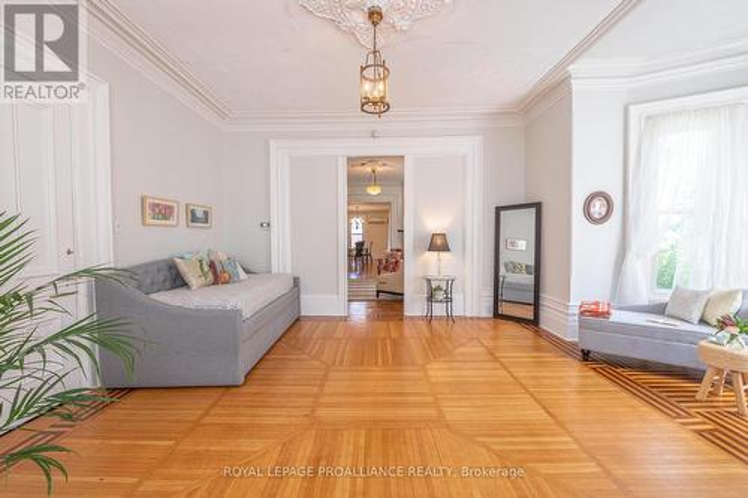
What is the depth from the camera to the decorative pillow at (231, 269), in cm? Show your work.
Opposite edges: (228, 257), (236, 281)
True size parallel to the image plane ≈ 32.3 cm
Size in the image = √((236 − 228)² + (281 − 257)²) = 25 px
Focal length ≈ 340 px
Distance from the camera = focal length × true size / size in the image = 340 × 32.3 / 25 = 439.3 cm
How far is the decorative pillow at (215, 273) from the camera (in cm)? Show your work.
Opposite edges: (212, 259), (217, 285)
True size parallel to the image plane ≈ 30.8 cm
Size in the image = √((217 − 212)² + (285 − 259)²) = 26 px
Distance from the camera = focal length × true size / size in the image = 340 × 30.8 / 26 = 402.8 cm
